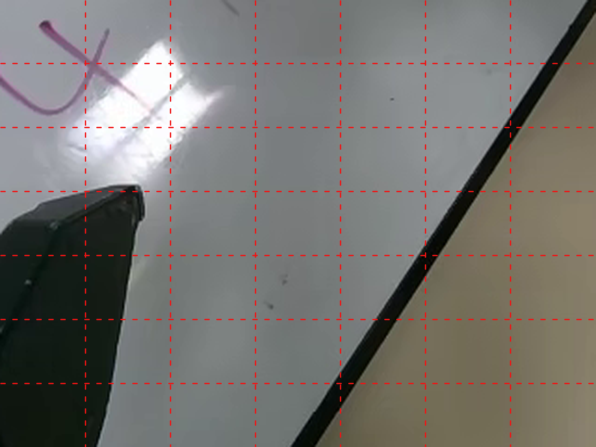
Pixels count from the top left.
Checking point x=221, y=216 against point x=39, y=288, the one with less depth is point x=39, y=288.
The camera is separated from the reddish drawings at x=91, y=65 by 6.9 inches.
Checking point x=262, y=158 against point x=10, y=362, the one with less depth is point x=10, y=362.
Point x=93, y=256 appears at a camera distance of 3.4 inches.
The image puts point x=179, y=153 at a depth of 7.0 inches.
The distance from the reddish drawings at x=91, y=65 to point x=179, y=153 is 1.2 inches.
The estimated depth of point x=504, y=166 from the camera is 8.3 inches.
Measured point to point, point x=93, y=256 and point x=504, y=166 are 5.9 inches apart.
